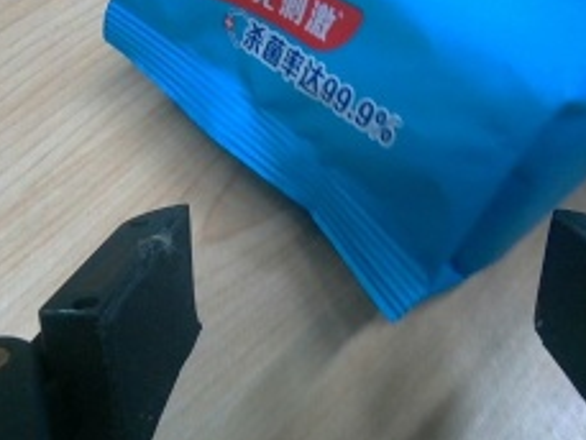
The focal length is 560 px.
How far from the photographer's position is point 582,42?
90 mm

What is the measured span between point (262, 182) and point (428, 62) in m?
0.065

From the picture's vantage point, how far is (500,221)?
9.0 centimetres

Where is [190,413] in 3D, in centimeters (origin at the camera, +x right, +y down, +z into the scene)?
(-2.2, 4.2, 12.2)

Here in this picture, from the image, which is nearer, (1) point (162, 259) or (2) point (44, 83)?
(1) point (162, 259)

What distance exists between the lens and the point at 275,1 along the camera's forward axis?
116 millimetres

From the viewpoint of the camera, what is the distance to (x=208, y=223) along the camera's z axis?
146 millimetres

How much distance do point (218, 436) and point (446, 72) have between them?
0.087 metres

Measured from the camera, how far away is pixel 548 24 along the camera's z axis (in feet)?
0.299

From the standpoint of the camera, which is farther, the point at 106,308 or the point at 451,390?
the point at 451,390

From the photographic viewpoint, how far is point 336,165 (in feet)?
0.333

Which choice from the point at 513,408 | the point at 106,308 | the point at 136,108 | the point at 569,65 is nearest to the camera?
the point at 106,308

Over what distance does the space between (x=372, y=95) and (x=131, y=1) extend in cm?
6.5

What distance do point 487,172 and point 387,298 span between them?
1.17 inches

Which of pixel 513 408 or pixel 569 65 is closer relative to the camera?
pixel 569 65

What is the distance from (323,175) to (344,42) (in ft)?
0.089

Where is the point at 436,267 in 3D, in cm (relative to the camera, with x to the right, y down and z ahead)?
(2.7, 0.9, 10.4)

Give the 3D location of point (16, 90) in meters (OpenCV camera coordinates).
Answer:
(-0.083, -0.039, 0.172)

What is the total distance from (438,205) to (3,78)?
0.466ft

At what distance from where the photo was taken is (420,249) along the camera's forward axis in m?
0.098

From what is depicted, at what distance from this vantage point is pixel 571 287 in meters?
0.086

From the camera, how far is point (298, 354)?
12.8 centimetres

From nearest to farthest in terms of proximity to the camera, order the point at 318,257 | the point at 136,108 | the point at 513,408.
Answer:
the point at 513,408
the point at 318,257
the point at 136,108
